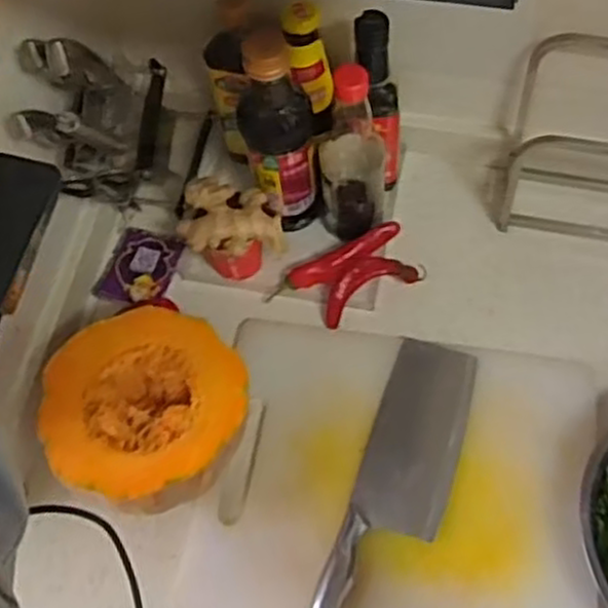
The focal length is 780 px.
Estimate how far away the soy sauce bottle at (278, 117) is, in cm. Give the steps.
Edge pixels: (248, 35), (307, 223)
Real size ≈ 20.2 cm
Size in the image = √((307 - 248)² + (223 - 35)²) = 197 px
Depth = focal length × real size / size in the image = 780 × 20.2 / 197 = 80.0 cm
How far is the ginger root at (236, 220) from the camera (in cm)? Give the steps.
Edge pixels: (177, 227), (282, 226)
Real size ≈ 10.8 cm
Size in the image = √((282 - 177)² + (227 - 226)²) = 105 px
Depth = focal length × real size / size in the image = 780 × 10.8 / 105 = 80.2 cm
